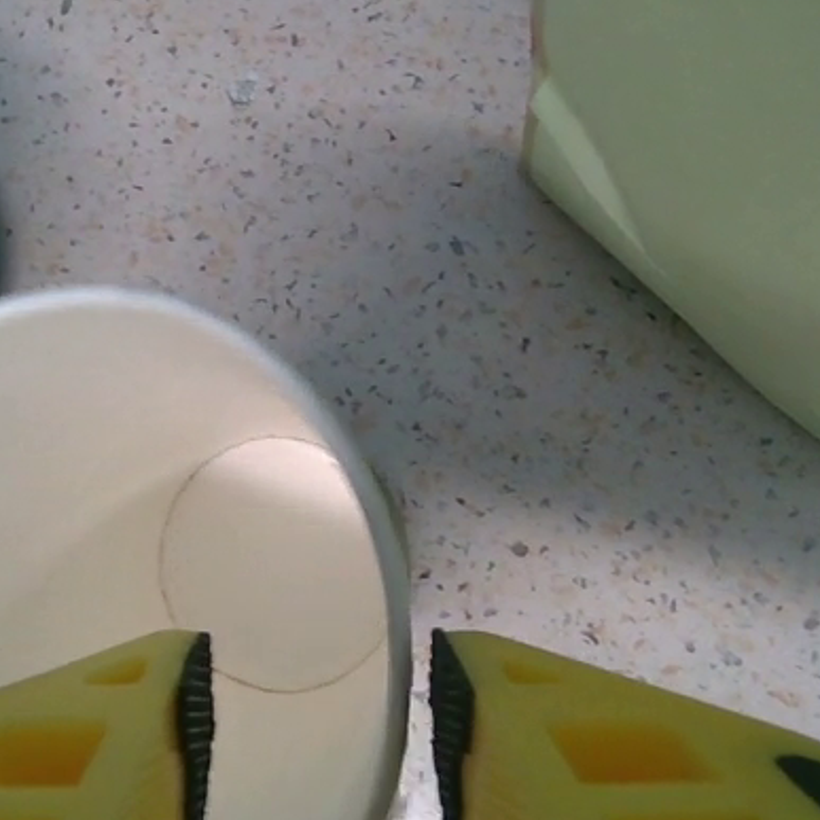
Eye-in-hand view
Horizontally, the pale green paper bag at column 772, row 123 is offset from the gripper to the right.
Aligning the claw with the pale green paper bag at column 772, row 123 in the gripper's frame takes 0.050 metres right and 0.056 metres up.
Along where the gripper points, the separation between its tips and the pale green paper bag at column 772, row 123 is 0.026 metres.
